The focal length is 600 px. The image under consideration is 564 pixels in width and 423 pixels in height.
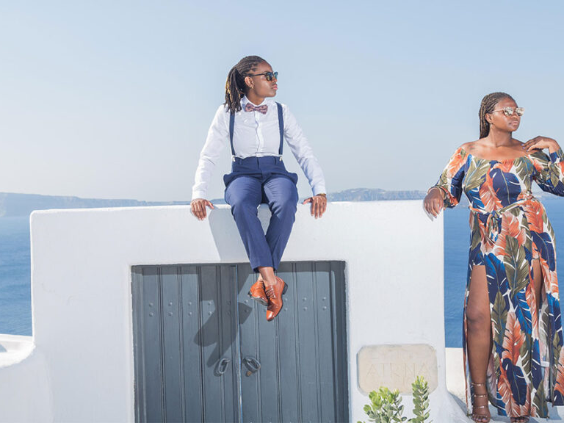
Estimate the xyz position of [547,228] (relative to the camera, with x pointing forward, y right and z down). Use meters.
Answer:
(3.66, 1.59, 0.10)

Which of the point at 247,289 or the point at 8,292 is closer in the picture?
the point at 247,289

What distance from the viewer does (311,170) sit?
3.64 metres

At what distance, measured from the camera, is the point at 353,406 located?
362 cm

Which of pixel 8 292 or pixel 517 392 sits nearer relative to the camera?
pixel 517 392

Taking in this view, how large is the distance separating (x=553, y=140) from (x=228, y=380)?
95.4 inches

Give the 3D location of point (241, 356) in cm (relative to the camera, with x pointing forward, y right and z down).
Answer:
(368, -25, 90)

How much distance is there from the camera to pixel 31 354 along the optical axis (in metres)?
3.56

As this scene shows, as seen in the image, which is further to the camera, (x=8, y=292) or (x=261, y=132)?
(x=8, y=292)

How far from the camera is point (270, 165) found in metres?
3.55

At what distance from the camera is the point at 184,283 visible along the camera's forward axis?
371 centimetres

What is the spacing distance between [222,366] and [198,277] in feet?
1.86

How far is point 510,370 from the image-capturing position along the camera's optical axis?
12.0ft

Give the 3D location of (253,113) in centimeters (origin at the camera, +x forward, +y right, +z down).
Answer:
(356, -17, -59)

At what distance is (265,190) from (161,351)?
4.00 feet

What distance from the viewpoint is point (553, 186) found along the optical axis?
11.9 feet

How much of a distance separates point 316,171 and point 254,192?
0.44 m

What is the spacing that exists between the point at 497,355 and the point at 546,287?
50cm

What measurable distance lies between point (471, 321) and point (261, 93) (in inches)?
73.9

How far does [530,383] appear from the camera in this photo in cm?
365

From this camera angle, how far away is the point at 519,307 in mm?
3641
